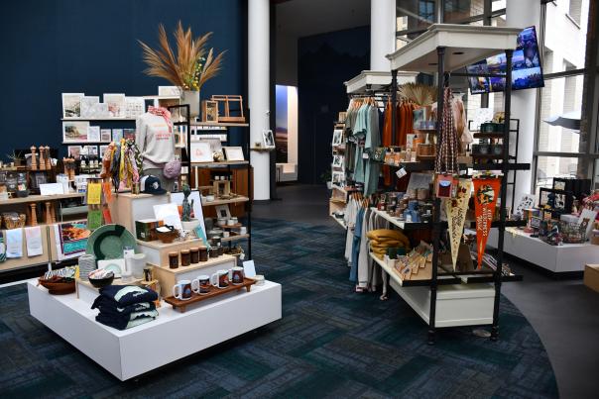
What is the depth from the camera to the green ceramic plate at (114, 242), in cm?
355.3
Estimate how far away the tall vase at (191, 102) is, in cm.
504.3
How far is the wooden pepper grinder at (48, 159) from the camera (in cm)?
548.4
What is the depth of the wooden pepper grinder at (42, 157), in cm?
545.7
